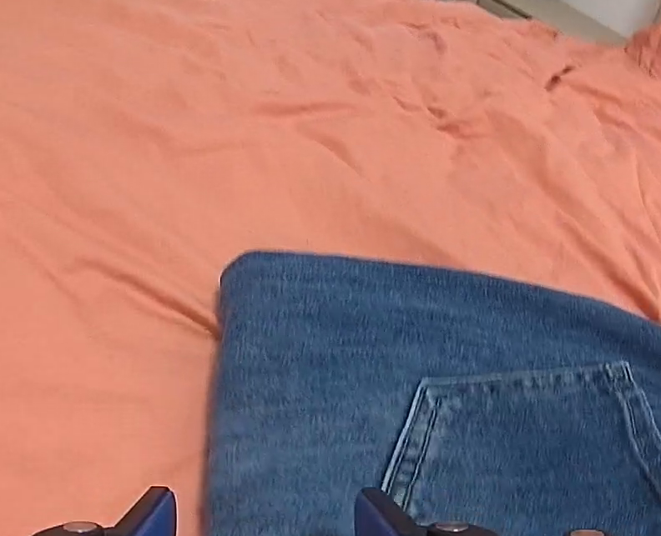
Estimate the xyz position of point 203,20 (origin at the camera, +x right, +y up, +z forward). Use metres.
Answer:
(-0.124, 0.260, 0.612)

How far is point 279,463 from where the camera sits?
0.218 metres

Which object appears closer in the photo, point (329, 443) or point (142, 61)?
point (329, 443)

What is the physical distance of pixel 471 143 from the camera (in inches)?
20.43

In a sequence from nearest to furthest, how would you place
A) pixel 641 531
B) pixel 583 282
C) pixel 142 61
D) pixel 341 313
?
pixel 641 531 → pixel 341 313 → pixel 583 282 → pixel 142 61

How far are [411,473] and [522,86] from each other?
568 mm

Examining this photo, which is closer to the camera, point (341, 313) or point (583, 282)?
point (341, 313)

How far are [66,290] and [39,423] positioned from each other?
78 millimetres

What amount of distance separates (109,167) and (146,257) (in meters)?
0.091

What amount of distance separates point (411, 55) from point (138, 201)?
0.408 m

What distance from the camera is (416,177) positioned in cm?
44.7

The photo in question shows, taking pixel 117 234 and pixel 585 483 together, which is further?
pixel 117 234

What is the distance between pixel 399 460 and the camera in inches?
8.84

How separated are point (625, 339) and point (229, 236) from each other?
0.703 feet

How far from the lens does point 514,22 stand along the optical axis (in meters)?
0.947

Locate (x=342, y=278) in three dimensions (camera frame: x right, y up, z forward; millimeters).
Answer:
(5, -4, 288)

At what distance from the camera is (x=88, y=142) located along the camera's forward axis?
390 millimetres

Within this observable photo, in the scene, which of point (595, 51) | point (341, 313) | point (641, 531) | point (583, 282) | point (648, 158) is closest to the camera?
point (641, 531)

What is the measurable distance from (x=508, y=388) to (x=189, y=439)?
0.439 feet

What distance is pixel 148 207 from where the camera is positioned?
13.69 inches

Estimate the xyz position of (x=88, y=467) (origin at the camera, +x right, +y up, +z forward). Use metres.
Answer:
(-0.091, -0.074, 0.217)

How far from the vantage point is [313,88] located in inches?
20.53

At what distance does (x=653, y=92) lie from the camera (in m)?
0.849
